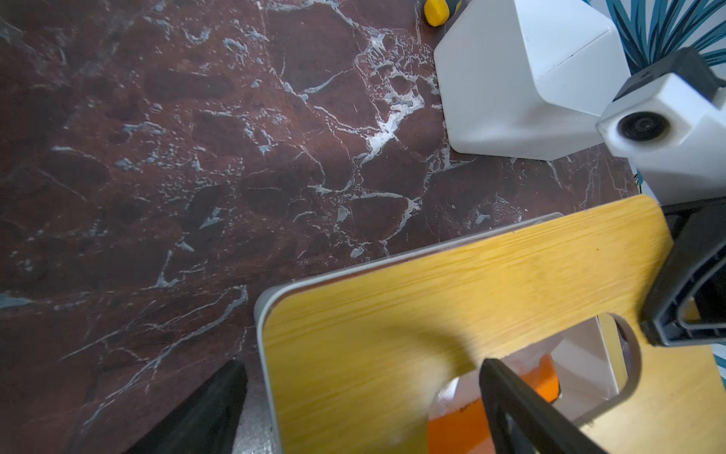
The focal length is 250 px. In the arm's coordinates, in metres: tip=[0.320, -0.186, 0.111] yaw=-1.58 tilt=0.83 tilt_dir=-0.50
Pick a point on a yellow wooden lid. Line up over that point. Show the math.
Yellow wooden lid: at (432, 307)
Going straight down, the gripper lands at: (362, 369)
Error right in the image ≈ 0.023 m
Error up in the image ≈ 0.021 m
Image right, in the arm's axes = (cos(yaw), sin(yaw)) = (cos(-1.58), sin(-1.58)) = (-0.009, -1.000)
Image up, in the arm's axes = (-sin(yaw), cos(yaw)) = (1.000, -0.009)
Move = error right * image right + error up * image up = 0.023 * (-0.009, -1.000) + 0.021 * (1.000, -0.009) = (0.021, -0.023) m
Goal = tip + move = (0.320, -0.186) + (0.021, -0.023) = (0.341, -0.209) m
Length of the move = sqrt(0.021^2 + (-0.023)^2) = 0.031 m
Lined up already (within 0.02 m)? 0.031 >= 0.02, so no
